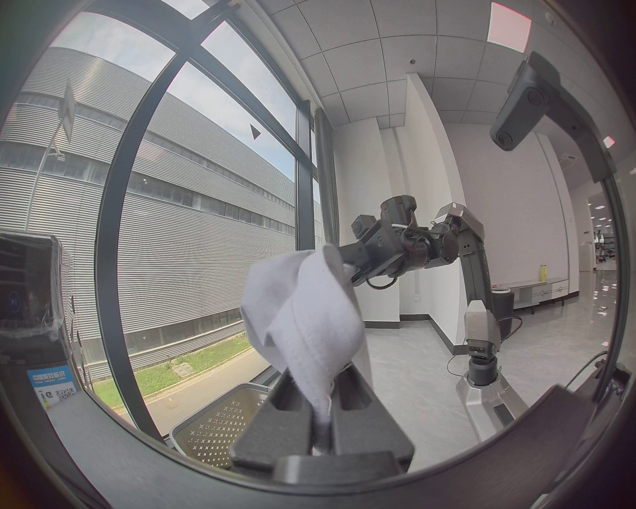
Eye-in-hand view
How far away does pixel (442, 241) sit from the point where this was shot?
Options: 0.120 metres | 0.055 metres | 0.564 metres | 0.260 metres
0.260 metres

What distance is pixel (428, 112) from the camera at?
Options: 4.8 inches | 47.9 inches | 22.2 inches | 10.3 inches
47.9 inches

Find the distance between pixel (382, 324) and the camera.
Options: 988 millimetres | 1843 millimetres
1843 millimetres

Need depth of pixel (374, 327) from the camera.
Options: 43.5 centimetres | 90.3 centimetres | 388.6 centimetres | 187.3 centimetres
187.3 centimetres

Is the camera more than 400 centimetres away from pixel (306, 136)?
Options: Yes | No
No

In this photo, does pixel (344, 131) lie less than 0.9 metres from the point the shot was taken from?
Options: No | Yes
No

